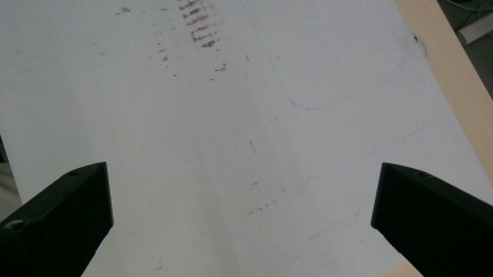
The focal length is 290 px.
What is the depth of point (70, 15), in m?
0.32
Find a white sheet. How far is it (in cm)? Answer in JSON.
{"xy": [213, 164], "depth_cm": 30.7}
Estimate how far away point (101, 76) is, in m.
0.31
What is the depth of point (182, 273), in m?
0.28
